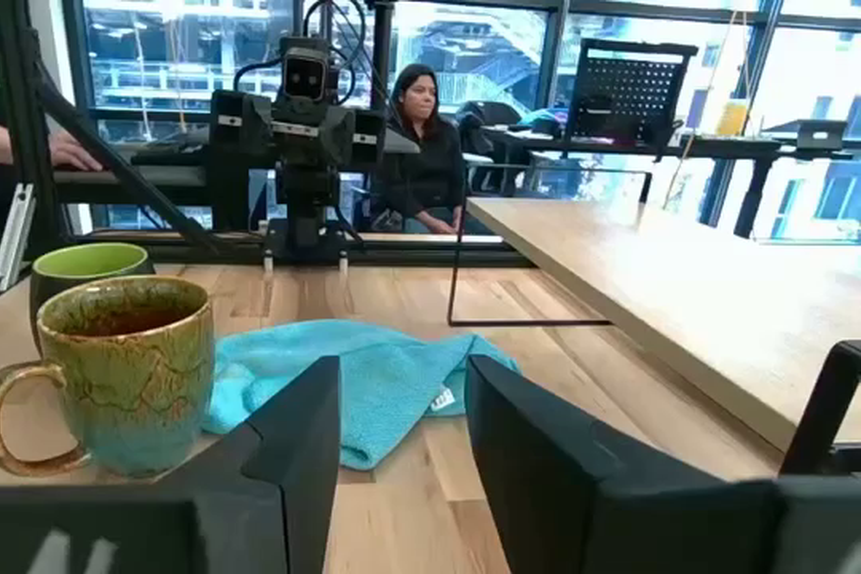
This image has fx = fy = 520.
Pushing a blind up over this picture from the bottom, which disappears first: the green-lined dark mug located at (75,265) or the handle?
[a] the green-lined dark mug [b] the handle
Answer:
b
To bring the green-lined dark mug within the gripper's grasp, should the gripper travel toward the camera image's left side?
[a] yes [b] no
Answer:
a
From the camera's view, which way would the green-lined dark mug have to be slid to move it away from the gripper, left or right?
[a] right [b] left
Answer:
b
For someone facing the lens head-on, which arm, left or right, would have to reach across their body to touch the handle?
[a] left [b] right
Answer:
a
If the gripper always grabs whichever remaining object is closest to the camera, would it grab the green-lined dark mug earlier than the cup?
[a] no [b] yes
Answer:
a
